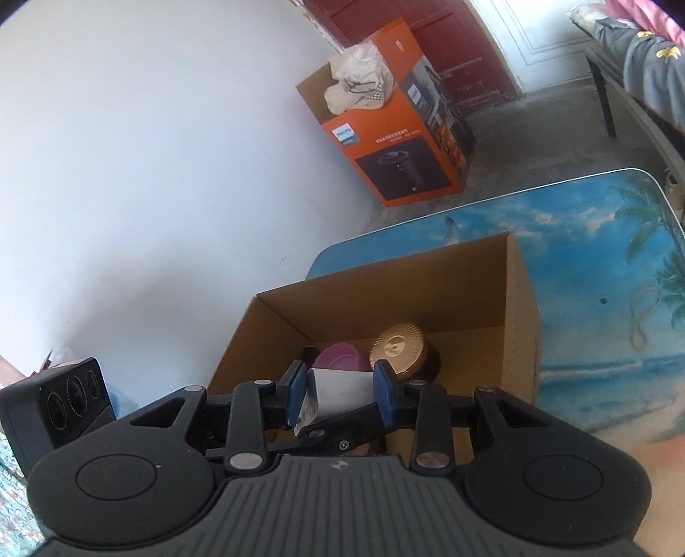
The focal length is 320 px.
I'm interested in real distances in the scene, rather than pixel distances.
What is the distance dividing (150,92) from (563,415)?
4.111 ft

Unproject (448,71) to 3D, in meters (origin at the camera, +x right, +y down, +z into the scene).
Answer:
(0.606, -1.228, 1.401)

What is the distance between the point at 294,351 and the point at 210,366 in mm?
611

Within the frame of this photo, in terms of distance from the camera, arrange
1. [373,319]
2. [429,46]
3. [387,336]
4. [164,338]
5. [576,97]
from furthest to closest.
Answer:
[429,46] → [576,97] → [164,338] → [373,319] → [387,336]

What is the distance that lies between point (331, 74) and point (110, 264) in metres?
1.159

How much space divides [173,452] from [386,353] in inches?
9.75

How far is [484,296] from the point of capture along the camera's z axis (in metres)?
0.248

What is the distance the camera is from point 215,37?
3.087ft

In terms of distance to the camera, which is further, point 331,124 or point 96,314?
point 331,124

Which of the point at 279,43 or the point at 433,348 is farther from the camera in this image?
the point at 279,43

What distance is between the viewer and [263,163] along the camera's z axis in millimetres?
1105

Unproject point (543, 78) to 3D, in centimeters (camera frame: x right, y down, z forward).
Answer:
(109.6, -115.0, 117.1)

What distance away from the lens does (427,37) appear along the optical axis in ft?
4.160

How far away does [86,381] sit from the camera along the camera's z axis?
0.122 metres

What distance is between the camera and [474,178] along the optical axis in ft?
3.969

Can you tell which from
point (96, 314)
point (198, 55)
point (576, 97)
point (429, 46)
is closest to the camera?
point (96, 314)

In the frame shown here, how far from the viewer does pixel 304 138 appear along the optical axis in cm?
125.7

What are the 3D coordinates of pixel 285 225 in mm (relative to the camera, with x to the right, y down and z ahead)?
(-200, -247, 1162)

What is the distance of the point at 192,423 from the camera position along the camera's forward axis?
0.228 feet

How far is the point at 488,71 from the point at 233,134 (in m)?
1.374

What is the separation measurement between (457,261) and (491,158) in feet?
4.154

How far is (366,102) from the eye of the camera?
40.28 inches

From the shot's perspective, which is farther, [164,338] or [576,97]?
[576,97]
